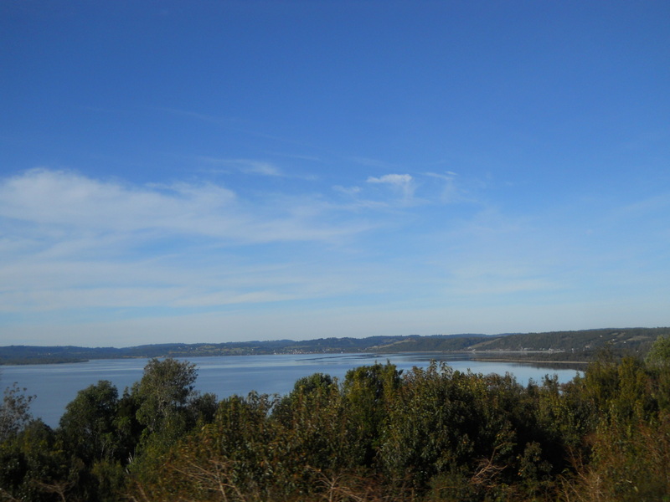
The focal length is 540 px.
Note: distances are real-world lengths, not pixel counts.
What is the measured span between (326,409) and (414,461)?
3.18 meters

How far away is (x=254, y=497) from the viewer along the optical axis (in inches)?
241

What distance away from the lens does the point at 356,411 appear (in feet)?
54.0

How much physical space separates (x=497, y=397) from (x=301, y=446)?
11.9 meters

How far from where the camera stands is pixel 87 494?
1547 centimetres

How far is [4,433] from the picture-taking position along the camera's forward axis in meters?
38.6

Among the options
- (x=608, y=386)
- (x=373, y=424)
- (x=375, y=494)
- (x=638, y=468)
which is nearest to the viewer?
(x=375, y=494)

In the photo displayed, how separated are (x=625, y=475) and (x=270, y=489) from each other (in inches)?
224

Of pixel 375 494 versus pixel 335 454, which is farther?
pixel 335 454

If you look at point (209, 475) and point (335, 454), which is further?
point (335, 454)

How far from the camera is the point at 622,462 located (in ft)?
30.0

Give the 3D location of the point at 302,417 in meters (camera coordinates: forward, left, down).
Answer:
(9.16, 0.55, 2.84)

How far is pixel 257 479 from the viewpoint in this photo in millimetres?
7574

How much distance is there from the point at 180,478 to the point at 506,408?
16.7 metres

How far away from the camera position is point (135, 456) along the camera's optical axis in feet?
118

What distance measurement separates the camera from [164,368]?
140 feet

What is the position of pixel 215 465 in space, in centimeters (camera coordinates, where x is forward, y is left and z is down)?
(606, 134, 242)

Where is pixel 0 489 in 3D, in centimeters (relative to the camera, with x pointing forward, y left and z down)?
(831, 517, 369)

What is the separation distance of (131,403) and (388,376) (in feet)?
78.6

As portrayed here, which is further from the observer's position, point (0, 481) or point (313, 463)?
point (0, 481)

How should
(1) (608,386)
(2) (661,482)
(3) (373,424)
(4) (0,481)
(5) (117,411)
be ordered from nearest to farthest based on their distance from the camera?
(2) (661,482) < (4) (0,481) < (3) (373,424) < (1) (608,386) < (5) (117,411)

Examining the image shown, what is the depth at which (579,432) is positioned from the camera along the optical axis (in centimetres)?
2048

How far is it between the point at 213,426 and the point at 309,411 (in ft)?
5.54
